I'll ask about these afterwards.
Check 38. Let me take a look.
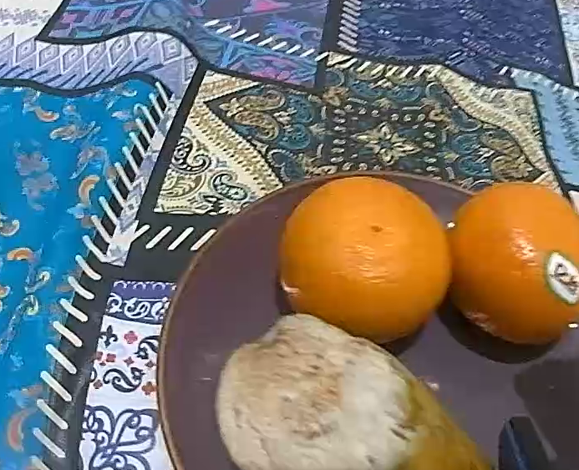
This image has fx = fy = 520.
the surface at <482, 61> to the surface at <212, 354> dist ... 31 centimetres
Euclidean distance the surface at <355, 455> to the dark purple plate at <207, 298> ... 12 centimetres
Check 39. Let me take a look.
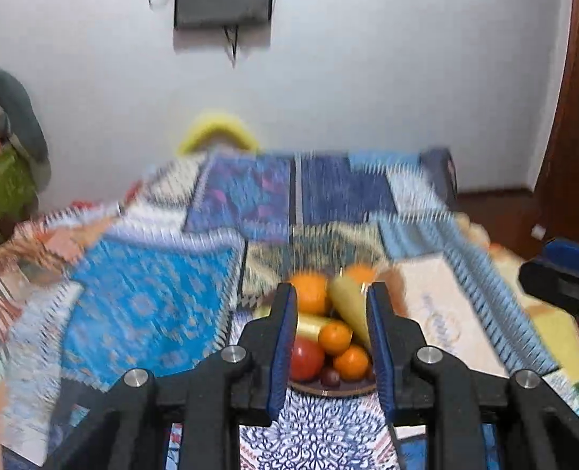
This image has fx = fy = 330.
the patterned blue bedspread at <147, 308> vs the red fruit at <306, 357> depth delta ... 7 centimetres
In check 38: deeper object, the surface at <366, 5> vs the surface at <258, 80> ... The surface at <366, 5>
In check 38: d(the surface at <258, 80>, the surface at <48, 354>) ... 20 centimetres
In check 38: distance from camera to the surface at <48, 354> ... 17 centimetres
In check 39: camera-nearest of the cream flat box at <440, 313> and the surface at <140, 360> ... The surface at <140, 360>
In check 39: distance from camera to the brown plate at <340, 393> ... 31 centimetres
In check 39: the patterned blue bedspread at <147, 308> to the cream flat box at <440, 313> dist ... 39 centimetres
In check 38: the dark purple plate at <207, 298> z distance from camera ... 19 centimetres
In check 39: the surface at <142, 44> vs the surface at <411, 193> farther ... The surface at <142, 44>
